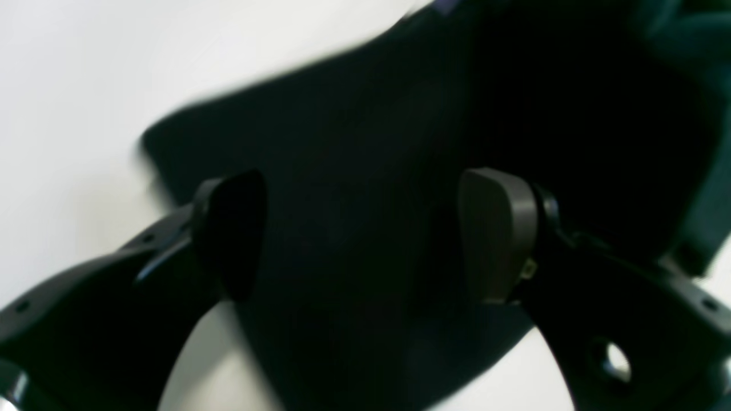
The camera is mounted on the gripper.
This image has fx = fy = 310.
Tell me the distance from the viewpoint to pixel (83, 108). Measure in metres. Round it. Answer in JSON.
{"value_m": 0.16}
Would you say pixel (53, 136) lies more than 0.088 meters from where the camera is? Answer in JSON.
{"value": true}
Calculate the distance from pixel (349, 44) to pixel (112, 187). Measure in metres. Round it. Answer in JSON.
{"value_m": 0.15}
